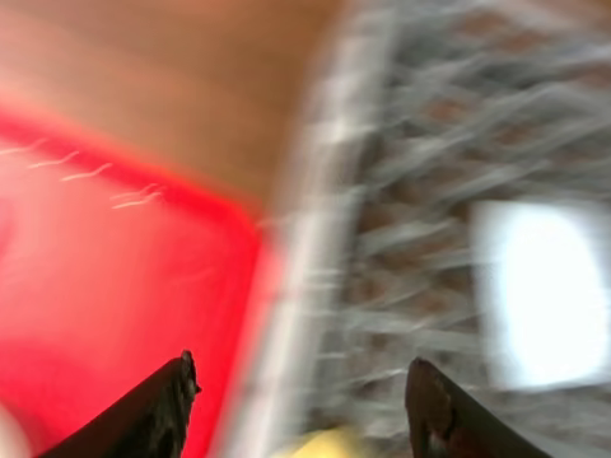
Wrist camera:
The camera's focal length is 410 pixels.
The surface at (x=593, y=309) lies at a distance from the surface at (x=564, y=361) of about 0.031 m.
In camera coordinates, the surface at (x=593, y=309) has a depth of 0.208 m.
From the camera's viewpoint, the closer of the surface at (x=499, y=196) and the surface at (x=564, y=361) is the surface at (x=564, y=361).
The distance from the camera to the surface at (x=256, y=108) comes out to 0.319 m.
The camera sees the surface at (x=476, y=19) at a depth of 0.275 m.
